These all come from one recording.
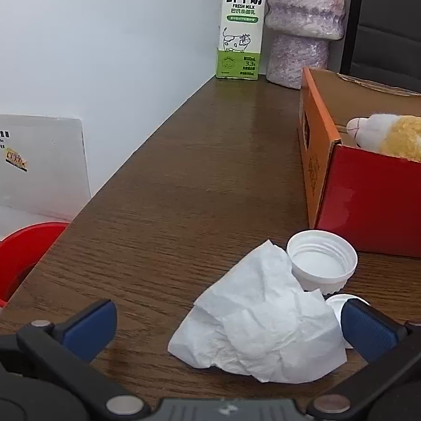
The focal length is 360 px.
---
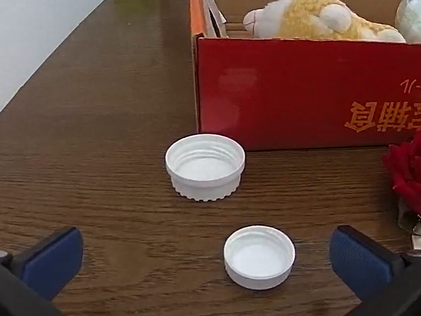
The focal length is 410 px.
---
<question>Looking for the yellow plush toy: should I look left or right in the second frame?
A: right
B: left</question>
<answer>A</answer>
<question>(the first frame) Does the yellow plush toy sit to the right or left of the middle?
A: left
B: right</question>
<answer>B</answer>
